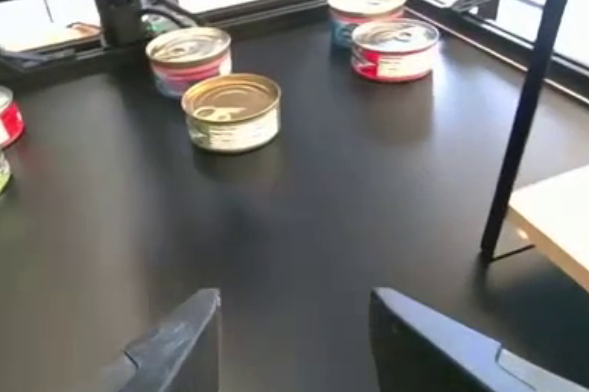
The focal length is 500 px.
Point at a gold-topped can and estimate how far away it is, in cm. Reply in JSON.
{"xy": [231, 104], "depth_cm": 42.8}
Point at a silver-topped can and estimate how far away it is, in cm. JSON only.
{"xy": [190, 53], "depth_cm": 49.2}
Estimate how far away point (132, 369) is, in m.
0.07
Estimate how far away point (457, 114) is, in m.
0.44
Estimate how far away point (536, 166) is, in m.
0.37
